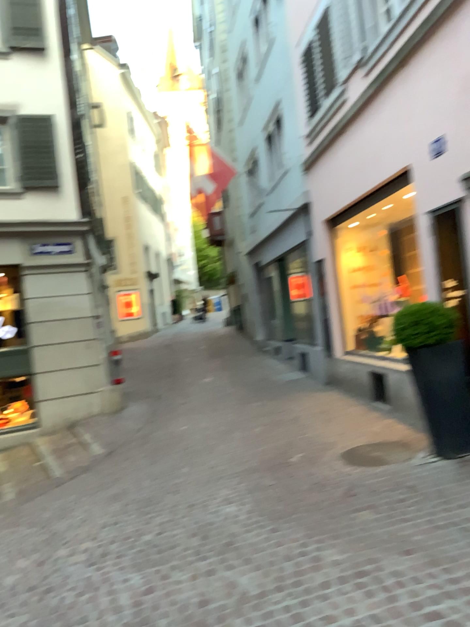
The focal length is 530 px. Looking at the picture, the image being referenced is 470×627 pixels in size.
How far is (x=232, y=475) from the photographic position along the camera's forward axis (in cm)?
495

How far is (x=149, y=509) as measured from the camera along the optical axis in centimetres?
455

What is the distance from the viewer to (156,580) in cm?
329

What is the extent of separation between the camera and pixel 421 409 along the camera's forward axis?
462 centimetres

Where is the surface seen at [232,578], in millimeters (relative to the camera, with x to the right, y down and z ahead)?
(-8, 1608, 3113)

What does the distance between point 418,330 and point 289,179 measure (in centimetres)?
172

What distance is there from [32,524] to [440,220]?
4.58m

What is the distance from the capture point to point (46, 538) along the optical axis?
4.42m

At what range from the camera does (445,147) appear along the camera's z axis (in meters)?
4.24

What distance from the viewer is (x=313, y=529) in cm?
354

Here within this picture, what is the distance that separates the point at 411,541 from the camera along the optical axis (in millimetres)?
3137

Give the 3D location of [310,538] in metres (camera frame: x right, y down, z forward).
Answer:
(0.50, 1.50, 3.40)

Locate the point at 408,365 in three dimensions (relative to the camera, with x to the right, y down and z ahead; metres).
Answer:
(1.55, 0.52, 4.66)

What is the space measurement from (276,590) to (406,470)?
1944 mm

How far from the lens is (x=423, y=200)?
4.53 meters
